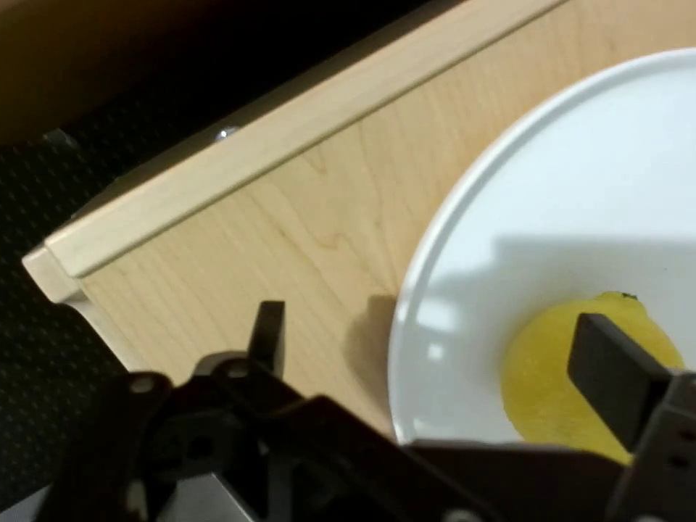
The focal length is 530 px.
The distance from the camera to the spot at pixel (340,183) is 8.4in.
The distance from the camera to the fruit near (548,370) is 8.0in.
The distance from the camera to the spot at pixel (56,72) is 15.2in.
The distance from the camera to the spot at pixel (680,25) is 8.8in.
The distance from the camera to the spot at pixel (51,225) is 34.2in.
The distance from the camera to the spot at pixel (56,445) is 38.7in.
